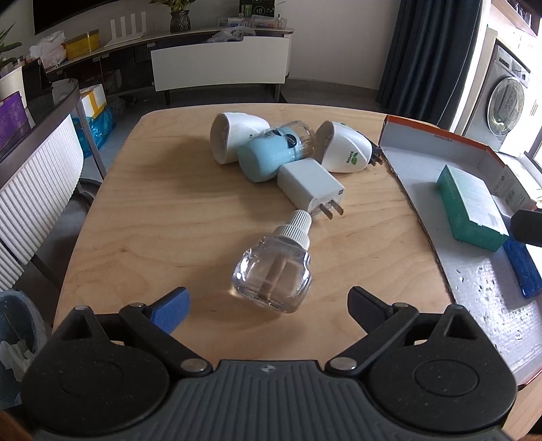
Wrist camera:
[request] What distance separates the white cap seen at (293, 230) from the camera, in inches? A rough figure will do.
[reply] about 7 in
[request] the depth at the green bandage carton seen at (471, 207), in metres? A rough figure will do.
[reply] about 0.20 m
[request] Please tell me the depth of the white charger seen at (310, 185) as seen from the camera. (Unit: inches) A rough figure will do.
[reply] about 8 in
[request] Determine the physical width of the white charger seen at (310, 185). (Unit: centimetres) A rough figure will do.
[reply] about 5 cm
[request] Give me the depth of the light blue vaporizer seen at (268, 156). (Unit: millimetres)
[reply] about 210 mm
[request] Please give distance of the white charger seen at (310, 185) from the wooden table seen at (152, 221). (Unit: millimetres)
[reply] about 136 mm
